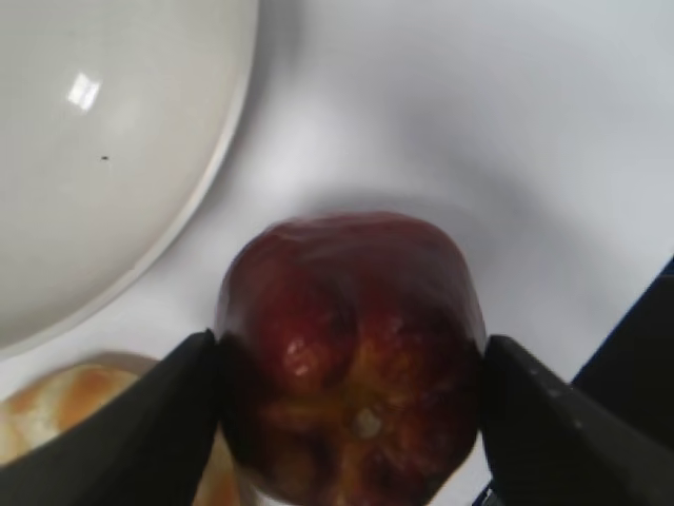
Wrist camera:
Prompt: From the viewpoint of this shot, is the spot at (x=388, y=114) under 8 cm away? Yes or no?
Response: No.

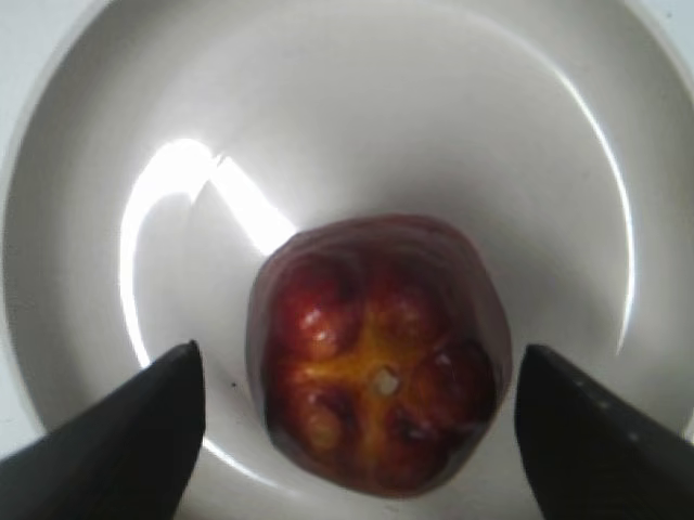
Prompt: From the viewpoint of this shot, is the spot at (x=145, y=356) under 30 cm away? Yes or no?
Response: Yes.

